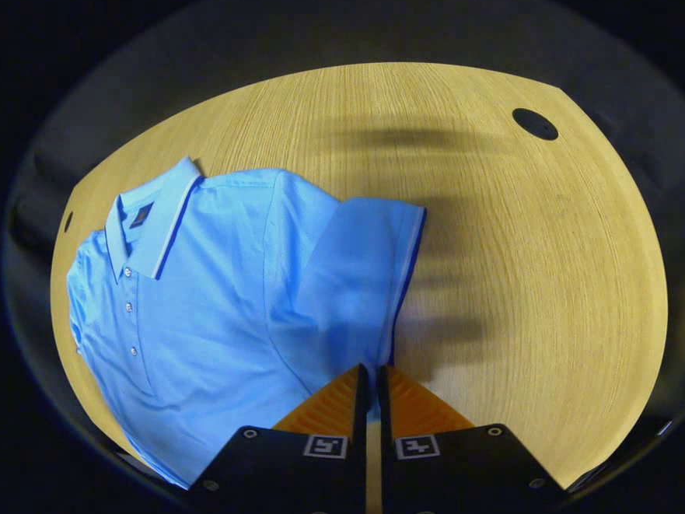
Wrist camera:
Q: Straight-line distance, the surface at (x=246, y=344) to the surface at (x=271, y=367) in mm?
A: 23 millimeters.
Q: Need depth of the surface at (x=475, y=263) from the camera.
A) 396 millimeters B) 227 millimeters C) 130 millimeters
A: C
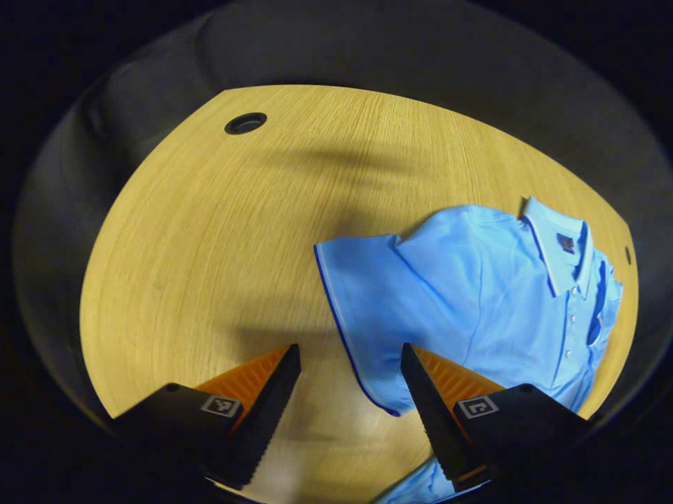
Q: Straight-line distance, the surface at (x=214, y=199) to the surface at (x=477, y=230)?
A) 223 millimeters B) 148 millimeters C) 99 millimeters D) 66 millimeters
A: A
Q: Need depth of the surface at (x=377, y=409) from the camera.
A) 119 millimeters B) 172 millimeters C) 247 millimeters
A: A
